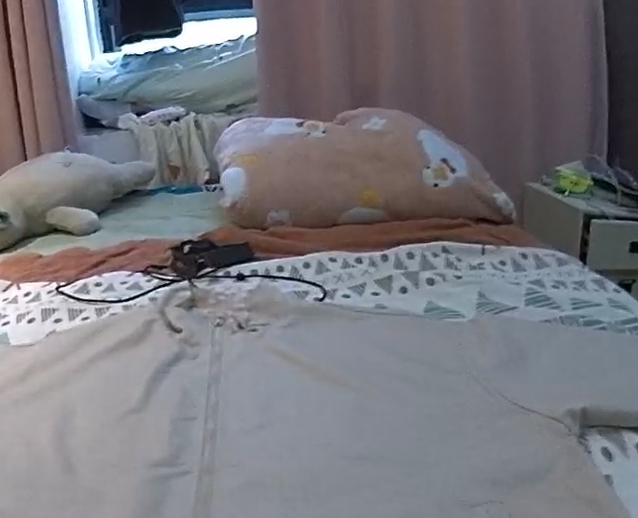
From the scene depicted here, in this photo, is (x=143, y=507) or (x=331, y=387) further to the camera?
(x=331, y=387)

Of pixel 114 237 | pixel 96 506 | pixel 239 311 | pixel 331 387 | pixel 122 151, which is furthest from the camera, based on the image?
pixel 122 151

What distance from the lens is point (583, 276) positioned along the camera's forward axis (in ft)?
3.096

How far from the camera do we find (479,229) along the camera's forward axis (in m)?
1.219

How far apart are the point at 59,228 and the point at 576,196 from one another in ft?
5.024

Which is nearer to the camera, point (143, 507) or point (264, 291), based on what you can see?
point (143, 507)

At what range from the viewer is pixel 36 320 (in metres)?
0.812

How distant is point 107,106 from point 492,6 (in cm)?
145.1

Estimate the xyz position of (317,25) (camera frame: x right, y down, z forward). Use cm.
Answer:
(3.2, -73.1, 170.3)

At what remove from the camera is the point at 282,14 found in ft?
5.518

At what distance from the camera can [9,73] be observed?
1561 millimetres

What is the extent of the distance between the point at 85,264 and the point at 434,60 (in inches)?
50.95

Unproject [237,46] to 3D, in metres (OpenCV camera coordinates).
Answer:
(-0.257, -0.792, 2.013)

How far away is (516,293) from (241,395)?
48.7 cm

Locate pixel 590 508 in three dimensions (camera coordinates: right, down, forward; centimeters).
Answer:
(23.5, 18.3, 40.1)

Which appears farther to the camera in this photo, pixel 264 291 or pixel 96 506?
pixel 264 291

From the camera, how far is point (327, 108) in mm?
1782

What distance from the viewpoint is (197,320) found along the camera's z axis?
2.552 feet

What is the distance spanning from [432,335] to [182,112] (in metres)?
1.391

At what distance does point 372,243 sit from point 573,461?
707mm

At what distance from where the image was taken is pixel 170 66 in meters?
2.043

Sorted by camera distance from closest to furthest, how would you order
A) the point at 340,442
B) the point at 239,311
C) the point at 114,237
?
the point at 340,442, the point at 239,311, the point at 114,237

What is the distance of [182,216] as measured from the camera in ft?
4.691
